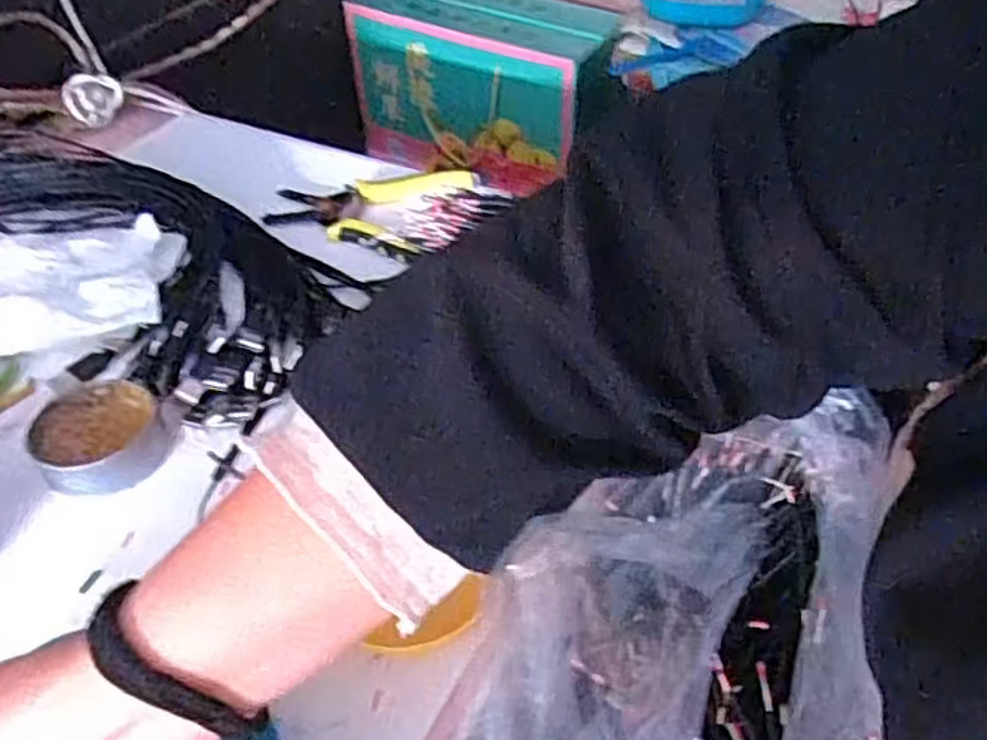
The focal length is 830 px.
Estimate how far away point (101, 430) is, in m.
0.46
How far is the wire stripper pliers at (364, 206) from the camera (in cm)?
64.6
